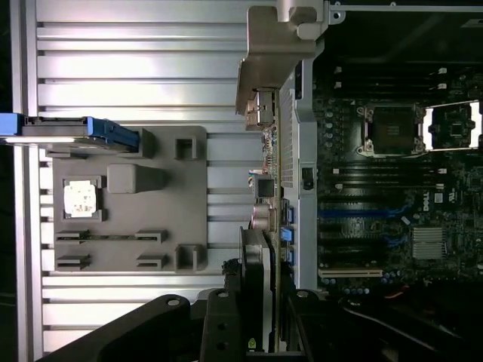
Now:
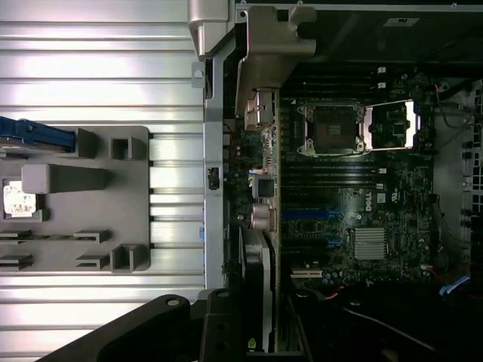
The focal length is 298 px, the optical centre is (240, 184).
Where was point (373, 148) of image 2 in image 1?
[432, 149]
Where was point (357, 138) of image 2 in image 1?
[416, 138]
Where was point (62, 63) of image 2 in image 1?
[120, 64]
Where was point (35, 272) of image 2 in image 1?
[95, 272]
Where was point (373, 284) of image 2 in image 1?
[431, 283]
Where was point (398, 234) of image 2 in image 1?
[455, 233]
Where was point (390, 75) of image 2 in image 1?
[452, 76]
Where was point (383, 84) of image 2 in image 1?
[444, 85]
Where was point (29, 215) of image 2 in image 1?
[89, 215]
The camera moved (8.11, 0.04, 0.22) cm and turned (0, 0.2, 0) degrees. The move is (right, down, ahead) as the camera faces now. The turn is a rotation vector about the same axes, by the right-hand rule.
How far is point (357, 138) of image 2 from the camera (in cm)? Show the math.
Same point in image 1: (416, 138)
Lens distortion: small
With the camera's turn undone = (416, 138) rotated by (0, -0.2, 0) degrees = (415, 138)
Shift in x = 415 - 357 = 58 px
Pixels from centre = 415 - 240 = 175 px
Depth = (focal length * move right - pixels from centre * move ahead) / shift = (298 * 8.11 - 175 * 0.22) / 58 = (2416.78 - 38.5) / 58 = 2378.28 / 58 = 41.0 cm
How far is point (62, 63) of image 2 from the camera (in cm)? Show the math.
Same point in image 1: (120, 64)
Lens distortion: small
With the camera's turn undone = (120, 64) rotated by (0, -0.2, 0) degrees = (119, 64)
Shift in x = 119 - 62 = 57 px
Pixels from centre = 119 - 240 = -121 px
Depth = (focal length * move right - pixels from centre * move ahead) / shift = (298 * 8.11 - (-121) * 0.22) / 57 = (2416.78 - (-26.62)) / 57 = 2443.4 / 57 = 42.9 cm
